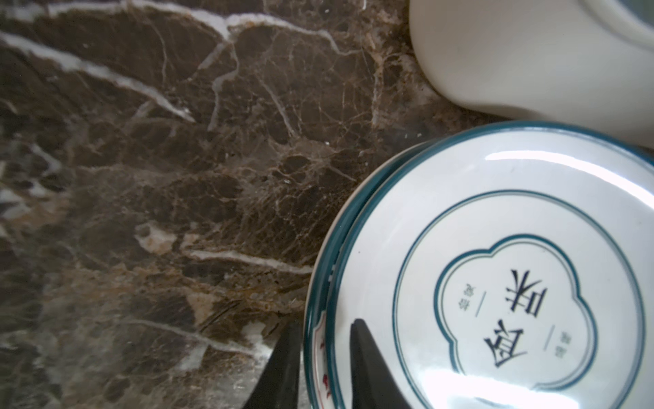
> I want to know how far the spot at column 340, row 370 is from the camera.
0.099 meters
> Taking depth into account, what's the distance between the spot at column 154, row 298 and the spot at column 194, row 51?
0.111 meters
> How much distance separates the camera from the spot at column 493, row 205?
0.110 meters
